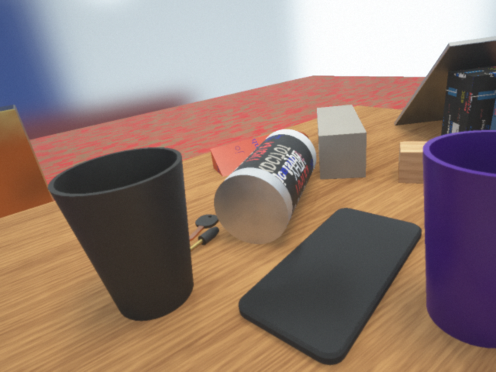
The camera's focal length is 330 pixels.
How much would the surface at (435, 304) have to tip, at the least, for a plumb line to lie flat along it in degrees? 6
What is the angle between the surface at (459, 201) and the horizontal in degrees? 84
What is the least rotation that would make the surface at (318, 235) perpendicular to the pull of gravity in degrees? 0
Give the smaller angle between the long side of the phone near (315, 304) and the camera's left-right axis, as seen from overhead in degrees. 49
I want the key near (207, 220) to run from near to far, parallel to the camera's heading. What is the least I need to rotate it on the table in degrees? 27
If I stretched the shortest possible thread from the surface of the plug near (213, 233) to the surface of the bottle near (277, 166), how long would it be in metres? 0.014
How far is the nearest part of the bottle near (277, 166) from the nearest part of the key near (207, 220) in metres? 0.026
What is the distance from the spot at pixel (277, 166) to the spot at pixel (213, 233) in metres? 0.087
